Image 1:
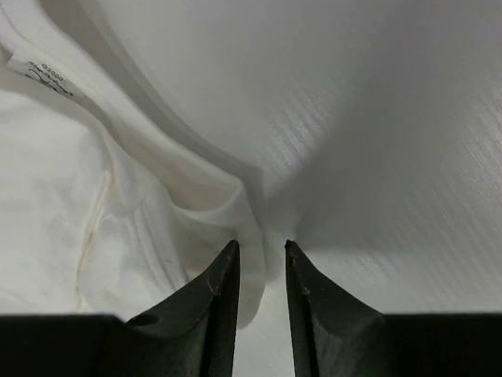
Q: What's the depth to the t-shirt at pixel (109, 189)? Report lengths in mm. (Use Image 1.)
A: 165 millimeters
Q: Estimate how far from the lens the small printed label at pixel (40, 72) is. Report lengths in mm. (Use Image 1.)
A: 157 millimeters
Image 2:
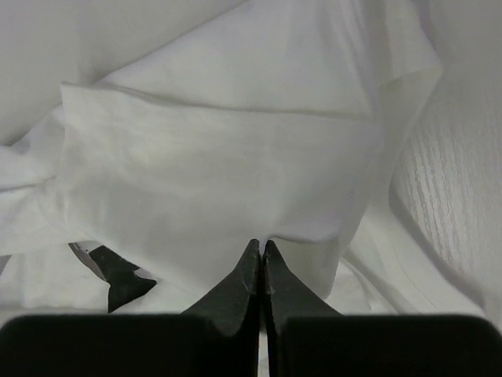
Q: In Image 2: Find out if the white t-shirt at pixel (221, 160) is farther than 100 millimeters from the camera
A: Yes
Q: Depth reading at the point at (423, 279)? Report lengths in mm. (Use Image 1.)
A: 132 millimeters
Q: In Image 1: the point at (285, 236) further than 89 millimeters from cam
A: Yes
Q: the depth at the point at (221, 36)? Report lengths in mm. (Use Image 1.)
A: 126 millimeters
